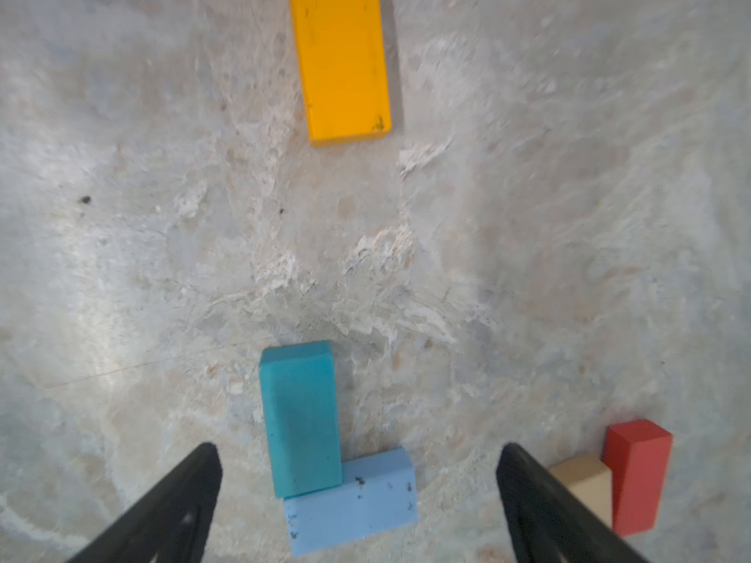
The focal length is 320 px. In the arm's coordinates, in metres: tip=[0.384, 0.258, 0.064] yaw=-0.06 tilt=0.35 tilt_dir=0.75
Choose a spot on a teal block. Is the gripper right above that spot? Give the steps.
Teal block: pixel (298, 418)
Spot straight below the gripper: (339, 381)
Offset right in the image ≈ -0.018 m
Offset up in the image ≈ -0.006 m
Image right, in the arm's axes = (cos(yaw), sin(yaw)) = (cos(-0.06), sin(-0.06)) = (0.998, -0.060)
Image up, in the arm's axes = (-sin(yaw), cos(yaw)) = (0.060, 0.998)
Move = offset right × image right + offset up × image up = -0.018 × (0.998, -0.060) + (-0.006) × (0.060, 0.998) = (-0.018, -0.005) m
New position = tip + move = (0.384, 0.258) + (-0.018, -0.005) = (0.366, 0.253) m
Length of the move = √((-0.018)² + (-0.005)²) = 0.019 m
Lined up (within 0.02 m)? 0.019 < 0.02, so yes
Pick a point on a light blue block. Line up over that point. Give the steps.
Light blue block: pixel (355, 503)
Spot straight below the gripper: (339, 381)
Offset right in the image ≈ 0.005 m
Offset up in the image ≈ -0.048 m
Image right, in the arm's axes = (cos(yaw), sin(yaw)) = (cos(-0.06), sin(-0.06)) = (0.998, -0.060)
Image up, in the arm's axes = (-sin(yaw), cos(yaw)) = (0.060, 0.998)
Move = offset right × image right + offset up × image up = 0.005 × (0.998, -0.060) + (-0.048) × (0.060, 0.998) = (0.002, -0.048) m
New position = tip + move = (0.384, 0.258) + (0.002, -0.048) = (0.386, 0.210) m
Length of the move = √(0.002² + (-0.048)²) = 0.048 m
Lined up to begin with (within 0.02 m)? 0.048 ≥ 0.02, so no
